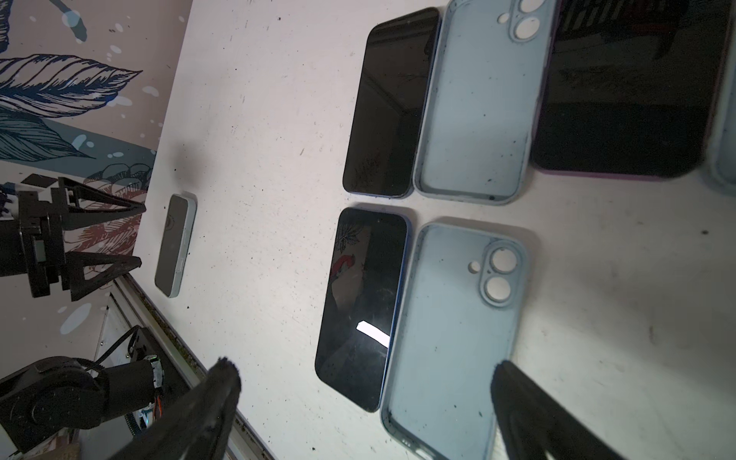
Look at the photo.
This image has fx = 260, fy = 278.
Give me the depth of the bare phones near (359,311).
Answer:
Approx. 21 cm
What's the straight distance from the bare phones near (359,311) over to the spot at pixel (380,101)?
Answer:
Approx. 17 cm
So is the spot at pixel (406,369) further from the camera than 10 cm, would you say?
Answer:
Yes
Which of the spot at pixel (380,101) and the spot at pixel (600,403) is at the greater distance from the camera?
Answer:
The spot at pixel (380,101)
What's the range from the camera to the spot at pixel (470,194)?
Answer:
Approx. 18 cm
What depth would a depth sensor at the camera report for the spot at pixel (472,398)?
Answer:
Approx. 17 cm
